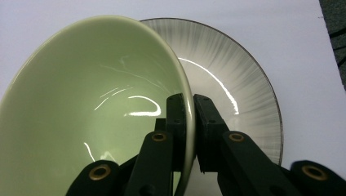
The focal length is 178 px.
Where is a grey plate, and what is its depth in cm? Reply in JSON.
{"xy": [245, 89], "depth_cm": 13.7}
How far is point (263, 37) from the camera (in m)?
0.162
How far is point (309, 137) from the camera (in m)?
0.129
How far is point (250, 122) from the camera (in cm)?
13.2
